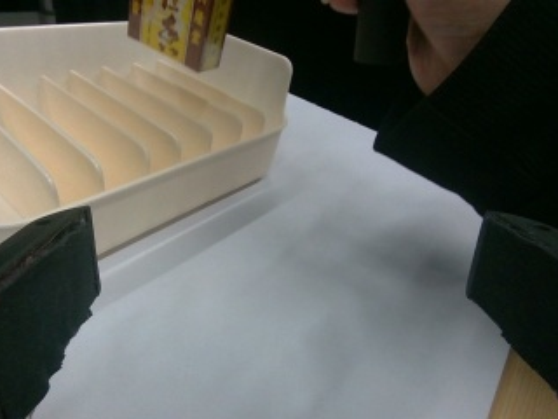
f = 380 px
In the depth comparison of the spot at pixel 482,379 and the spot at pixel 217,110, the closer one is the spot at pixel 482,379.
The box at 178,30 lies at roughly 22 centimetres from the camera.
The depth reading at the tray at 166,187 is 22 centimetres.
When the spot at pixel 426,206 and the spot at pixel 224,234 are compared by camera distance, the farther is the spot at pixel 426,206.
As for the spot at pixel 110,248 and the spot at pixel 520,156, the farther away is the spot at pixel 110,248.
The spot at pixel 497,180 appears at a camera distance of 17 centimetres.
